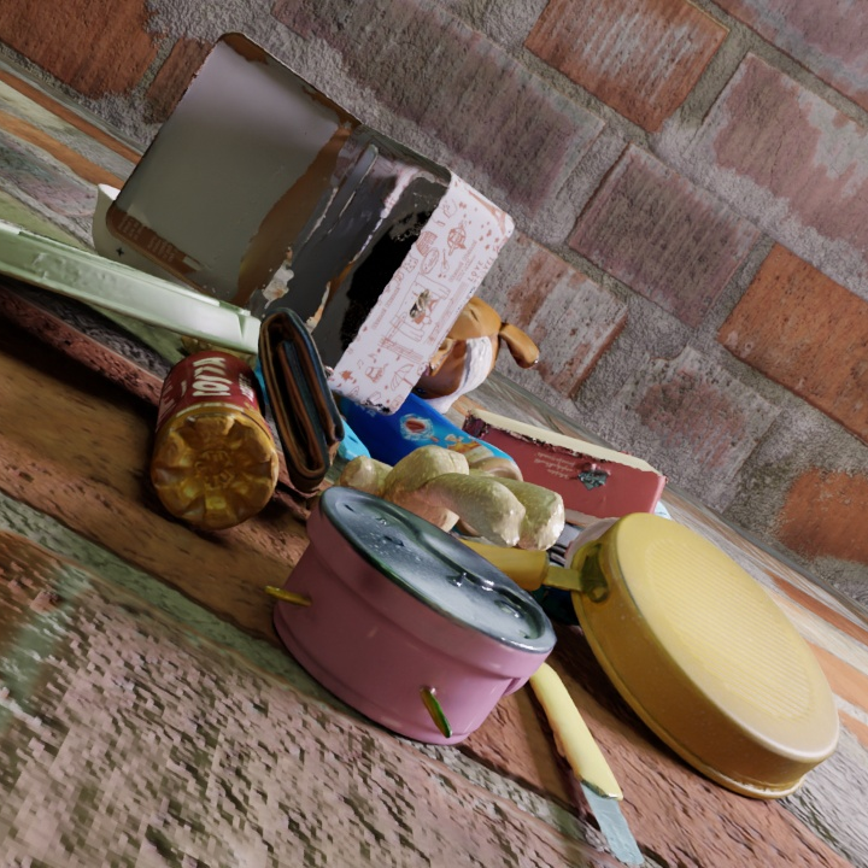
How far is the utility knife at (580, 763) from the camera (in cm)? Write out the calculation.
Edges: (543, 664), (631, 865)
Physical size parallel to the image plane ~ 10.4 cm
Size in pixels = sqrt((631 - 543)**2 + (865 - 664)**2) = 219 px
Focal length ~ 1110 px
Distance from the camera = focal length * physical size / size in pixels = 1110 * 10.4 / 219 = 52.7 cm
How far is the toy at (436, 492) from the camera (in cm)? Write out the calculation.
Edges: (351, 460), (557, 539)
Physical size parallel to the image plane ~ 11.5 cm
Size in pixels = sqrt((557 - 351)**2 + (539 - 460)**2) = 221 px
Distance from the camera = focal length * physical size / size in pixels = 1110 * 11.5 / 221 = 57.8 cm
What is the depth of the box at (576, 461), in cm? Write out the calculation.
Edges: (462, 429), (662, 494)
Physical size parallel to the image plane ~ 17.6 cm
Size in pixels = sqrt((662 - 462)**2 + (494 - 429)**2) = 210 px
Distance from the camera = focal length * physical size / size in pixels = 1110 * 17.6 / 210 = 93.0 cm
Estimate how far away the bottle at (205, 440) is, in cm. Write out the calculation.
Edges: (213, 350), (213, 531)
Physical size parallel to the image plane ~ 9.4 cm
Size in pixels = 531 - 350 = 181 px
Distance from the camera = focal length * physical size / size in pixels = 1110 * 9.4 / 181 = 57.6 cm
